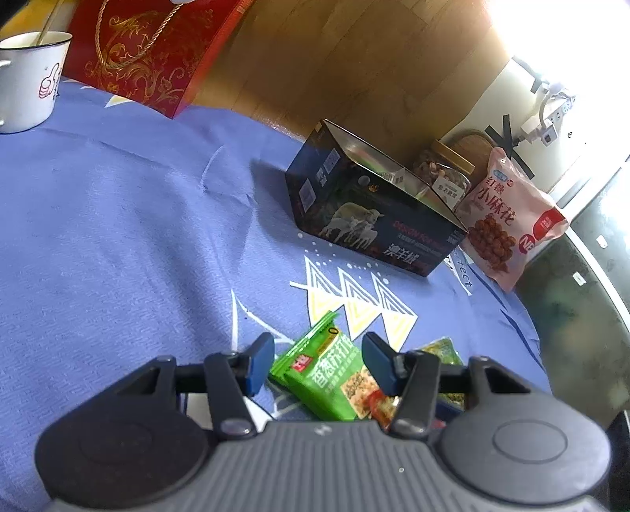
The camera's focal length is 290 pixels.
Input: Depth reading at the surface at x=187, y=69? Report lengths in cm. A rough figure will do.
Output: roughly 25 centimetres
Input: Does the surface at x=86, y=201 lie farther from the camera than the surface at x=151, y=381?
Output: yes
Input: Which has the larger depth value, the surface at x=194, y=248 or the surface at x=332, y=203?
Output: the surface at x=332, y=203
